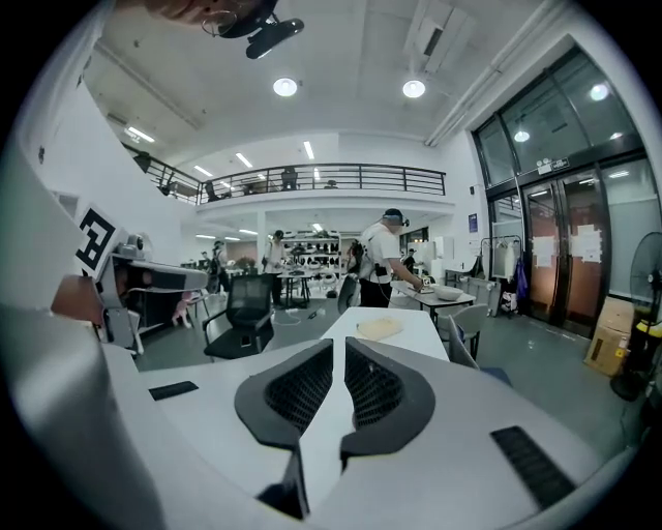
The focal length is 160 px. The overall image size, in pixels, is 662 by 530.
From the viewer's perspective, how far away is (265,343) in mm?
1220

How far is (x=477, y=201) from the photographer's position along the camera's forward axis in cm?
265.4

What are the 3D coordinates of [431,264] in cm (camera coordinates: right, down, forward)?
(246.8, -4.8, 382.0)

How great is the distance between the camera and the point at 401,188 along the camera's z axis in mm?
3745

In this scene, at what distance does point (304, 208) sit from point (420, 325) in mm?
3701

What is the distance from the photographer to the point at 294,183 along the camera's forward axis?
3895 mm

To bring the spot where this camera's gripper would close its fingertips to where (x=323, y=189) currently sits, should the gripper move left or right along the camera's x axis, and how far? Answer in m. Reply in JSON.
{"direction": "left", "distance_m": 0.399}

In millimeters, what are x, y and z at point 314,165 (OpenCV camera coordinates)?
(-668, -2765, 3801)

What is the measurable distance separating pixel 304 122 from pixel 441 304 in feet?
16.030

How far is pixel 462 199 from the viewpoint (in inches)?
121.78

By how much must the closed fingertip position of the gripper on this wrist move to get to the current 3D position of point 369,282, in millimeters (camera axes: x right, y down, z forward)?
(329, 115, 1524)

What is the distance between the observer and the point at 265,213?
3.815m

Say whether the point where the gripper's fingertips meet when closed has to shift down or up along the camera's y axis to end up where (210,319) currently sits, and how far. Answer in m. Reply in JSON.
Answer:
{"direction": "down", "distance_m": 0.431}

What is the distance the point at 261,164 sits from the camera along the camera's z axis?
12.544ft

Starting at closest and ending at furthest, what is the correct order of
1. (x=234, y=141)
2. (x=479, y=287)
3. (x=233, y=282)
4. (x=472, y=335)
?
(x=472, y=335), (x=233, y=282), (x=479, y=287), (x=234, y=141)

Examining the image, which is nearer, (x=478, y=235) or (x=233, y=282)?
(x=233, y=282)

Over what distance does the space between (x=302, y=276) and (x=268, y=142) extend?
13.417 ft

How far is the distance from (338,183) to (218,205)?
3532mm

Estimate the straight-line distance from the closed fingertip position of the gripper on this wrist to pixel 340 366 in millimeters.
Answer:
568

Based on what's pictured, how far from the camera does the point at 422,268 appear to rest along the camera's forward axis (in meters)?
4.189

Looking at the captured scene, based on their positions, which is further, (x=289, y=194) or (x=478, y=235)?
(x=289, y=194)

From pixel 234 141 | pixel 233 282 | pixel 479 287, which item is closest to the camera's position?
pixel 233 282

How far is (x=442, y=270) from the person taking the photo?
11.883 ft

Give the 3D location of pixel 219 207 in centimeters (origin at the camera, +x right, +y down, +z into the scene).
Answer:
(-352.4, -173.2, 378.0)

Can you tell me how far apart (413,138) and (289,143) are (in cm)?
357.9

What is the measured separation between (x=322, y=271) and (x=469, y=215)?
12.696 feet

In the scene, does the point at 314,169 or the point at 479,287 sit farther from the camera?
the point at 314,169
